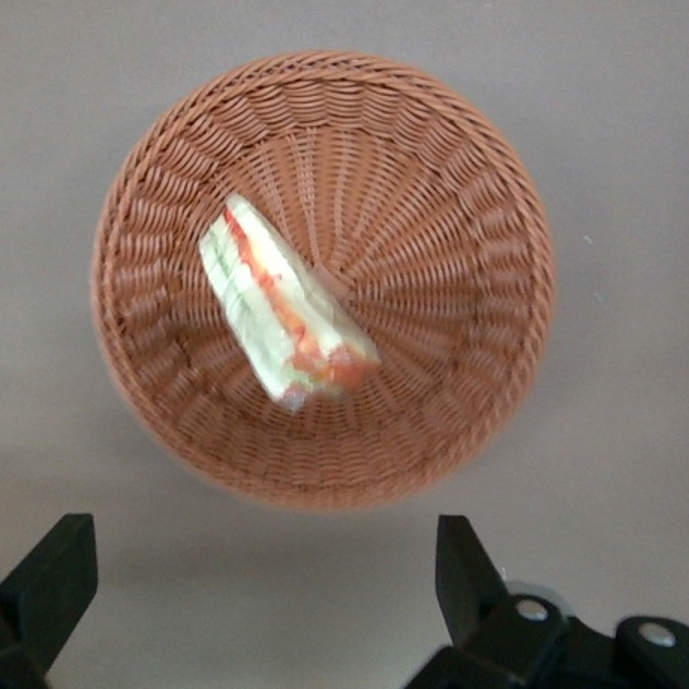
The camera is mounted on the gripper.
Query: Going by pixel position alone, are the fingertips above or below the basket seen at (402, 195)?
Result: The fingertips appear below the basket seen at (402, 195) in the photo.
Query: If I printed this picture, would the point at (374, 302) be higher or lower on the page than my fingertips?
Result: In the picture, the point at (374, 302) appears higher than the fingertips.
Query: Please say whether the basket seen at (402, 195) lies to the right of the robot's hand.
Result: yes
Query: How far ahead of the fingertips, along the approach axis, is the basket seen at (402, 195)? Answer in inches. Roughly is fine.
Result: I'd say 10 inches.
